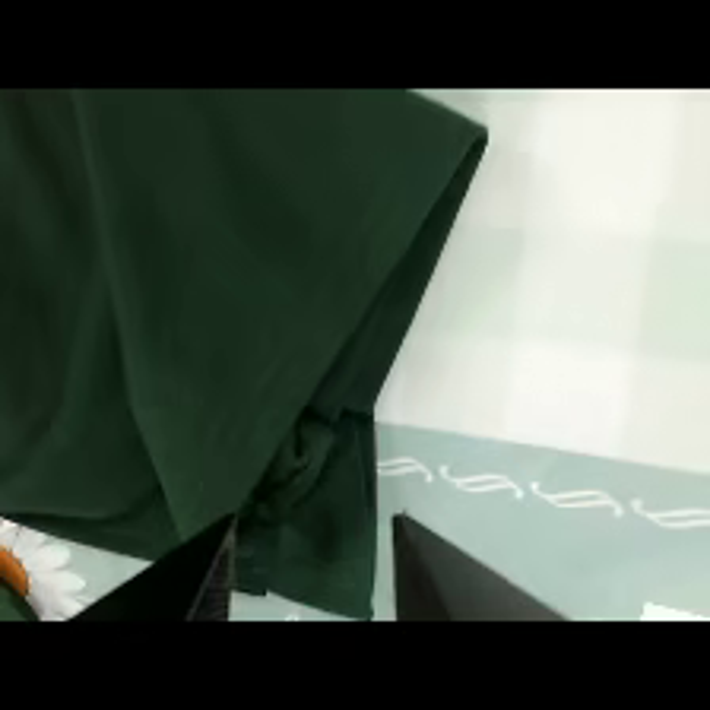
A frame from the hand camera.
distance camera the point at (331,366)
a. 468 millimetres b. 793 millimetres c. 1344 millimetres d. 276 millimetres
d. 276 millimetres

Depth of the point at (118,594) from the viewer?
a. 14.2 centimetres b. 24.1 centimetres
a. 14.2 centimetres

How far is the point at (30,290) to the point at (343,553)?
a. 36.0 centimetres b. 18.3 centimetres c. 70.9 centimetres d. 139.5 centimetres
b. 18.3 centimetres

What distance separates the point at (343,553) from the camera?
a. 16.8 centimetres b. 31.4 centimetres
b. 31.4 centimetres

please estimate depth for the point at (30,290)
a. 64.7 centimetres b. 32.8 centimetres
b. 32.8 centimetres

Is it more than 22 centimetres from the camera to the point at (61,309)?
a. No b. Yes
b. Yes

